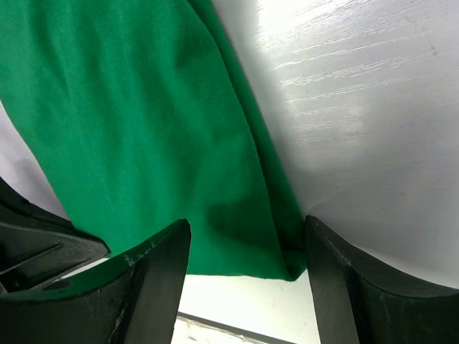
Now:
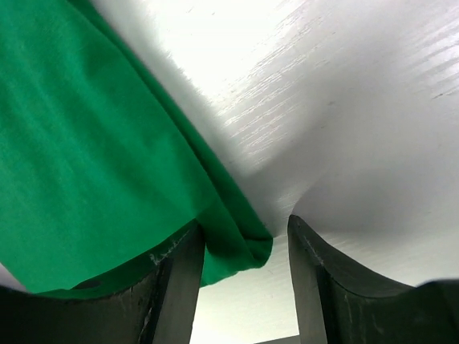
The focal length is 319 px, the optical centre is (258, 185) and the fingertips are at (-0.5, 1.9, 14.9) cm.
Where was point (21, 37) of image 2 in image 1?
[122, 7]
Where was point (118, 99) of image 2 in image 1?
[200, 94]
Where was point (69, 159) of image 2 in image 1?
[132, 129]
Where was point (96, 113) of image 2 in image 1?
[172, 96]
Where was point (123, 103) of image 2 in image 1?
[204, 99]
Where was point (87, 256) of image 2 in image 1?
[126, 214]
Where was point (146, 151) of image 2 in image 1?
[210, 144]
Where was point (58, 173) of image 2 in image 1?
[124, 133]
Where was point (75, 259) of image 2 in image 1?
[117, 211]
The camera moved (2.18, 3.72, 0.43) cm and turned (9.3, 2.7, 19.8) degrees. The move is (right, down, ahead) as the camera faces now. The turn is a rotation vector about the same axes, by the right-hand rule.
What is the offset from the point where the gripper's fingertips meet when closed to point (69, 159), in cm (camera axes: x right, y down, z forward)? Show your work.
Same point in image 1: (132, 129)
Lens distortion: small
Without the rotation = (132, 129) rotated by (-9.3, -2.7, -19.8) degrees = (112, 229)
Shift in y = 229 - 159 = 70 px
Pixels from centre = 229 - 185 = 44 px
Depth = (focal length * move down - pixels from centre * move ahead) / shift = (319 * 3.72 - 44 * 0.43) / 70 = (1186.68 - 18.92) / 70 = 1167.76 / 70 = 16.7 cm
Right of the camera = (x - centre x) * depth / focal length = (69 - 258) * 16.7 / 319 = -9.9 cm
Down from the camera = (y - centre y) * depth / focal length = (159 - 185) * 16.7 / 319 = -1.4 cm
From the fingertips = (right, down, depth) - fingertips = (-9.9, -1.4, 16.7) - (-0.5, 1.9, 14.9) = (-9.4, -3.3, 1.8) cm
Between the fingers? no
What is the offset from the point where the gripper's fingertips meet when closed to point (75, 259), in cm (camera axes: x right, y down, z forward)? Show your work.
Same point in image 1: (117, 211)
Lens distortion: small
Without the rotation = (117, 211) rotated by (-9.3, -2.7, -19.8) degrees = (120, 317)
Shift in y = 317 - 259 = 58 px
Pixels from centre = 317 - 185 = 132 px
Depth = (focal length * move down - pixels from centre * move ahead) / shift = (319 * 3.72 - 132 * 0.43) / 58 = (1186.68 - 56.76) / 58 = 1129.92 / 58 = 19.5 cm
Right of the camera: about -11.4 cm
Down from the camera: about 4.6 cm
From the fingertips = (right, down, depth) - fingertips = (-11.4, 4.6, 19.5) - (-0.5, 1.9, 14.9) = (-10.9, 2.7, 4.6) cm
Between the fingers? no
